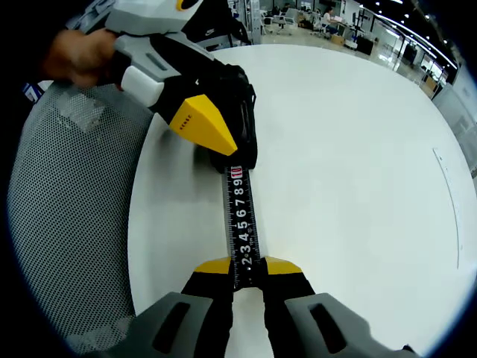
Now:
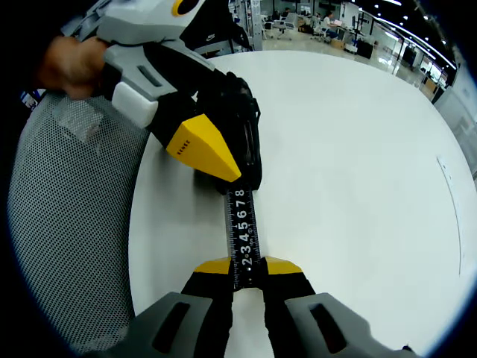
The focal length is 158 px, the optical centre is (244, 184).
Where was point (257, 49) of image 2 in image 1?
[256, 43]
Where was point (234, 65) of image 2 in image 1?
[233, 57]
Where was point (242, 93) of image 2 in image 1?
[239, 77]
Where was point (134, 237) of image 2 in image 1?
[134, 224]
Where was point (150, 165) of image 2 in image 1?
[150, 152]
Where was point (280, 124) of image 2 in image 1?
[279, 113]
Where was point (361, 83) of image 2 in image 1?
[359, 77]
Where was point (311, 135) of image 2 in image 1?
[309, 123]
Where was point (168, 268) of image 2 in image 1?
[167, 254]
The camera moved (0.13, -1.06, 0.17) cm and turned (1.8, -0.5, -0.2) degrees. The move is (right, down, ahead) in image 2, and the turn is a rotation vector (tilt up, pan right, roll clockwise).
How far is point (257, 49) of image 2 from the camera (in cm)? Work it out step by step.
In image 1: (256, 43)
Lens distortion: too large to triangulate
Depth ≈ 68.2 cm
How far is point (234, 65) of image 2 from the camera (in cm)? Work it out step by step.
In image 1: (233, 57)
Lens distortion: too large to triangulate
Depth ≈ 30.3 cm
